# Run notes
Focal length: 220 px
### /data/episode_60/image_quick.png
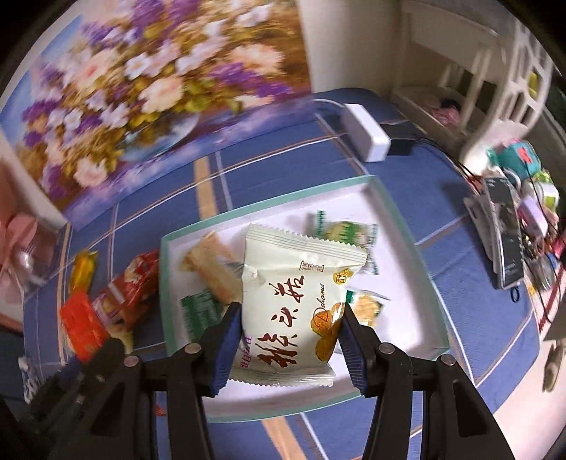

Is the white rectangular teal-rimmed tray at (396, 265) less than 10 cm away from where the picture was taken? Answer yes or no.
no

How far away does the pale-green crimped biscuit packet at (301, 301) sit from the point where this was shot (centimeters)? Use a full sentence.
From where the picture was taken, the pale-green crimped biscuit packet at (301, 301) is about 10.5 cm away.

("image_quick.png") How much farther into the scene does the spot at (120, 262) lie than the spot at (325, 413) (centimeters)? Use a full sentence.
The range offset of the spot at (120, 262) beyond the spot at (325, 413) is 10.4 cm.

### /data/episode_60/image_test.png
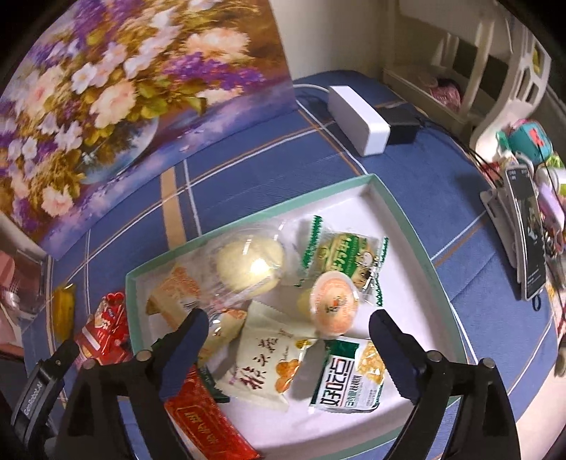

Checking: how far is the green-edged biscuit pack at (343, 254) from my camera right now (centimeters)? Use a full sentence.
Along the camera's viewing axis, the green-edged biscuit pack at (343, 254) is 17.7 cm out.

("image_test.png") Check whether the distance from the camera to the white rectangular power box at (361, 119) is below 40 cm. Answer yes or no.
yes

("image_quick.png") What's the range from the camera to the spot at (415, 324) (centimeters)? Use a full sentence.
The camera sees the spot at (415, 324) at a depth of 20.4 cm.

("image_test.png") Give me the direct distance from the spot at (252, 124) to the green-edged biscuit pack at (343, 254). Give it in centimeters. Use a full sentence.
The vector from the spot at (252, 124) to the green-edged biscuit pack at (343, 254) has a length of 24.4 cm.

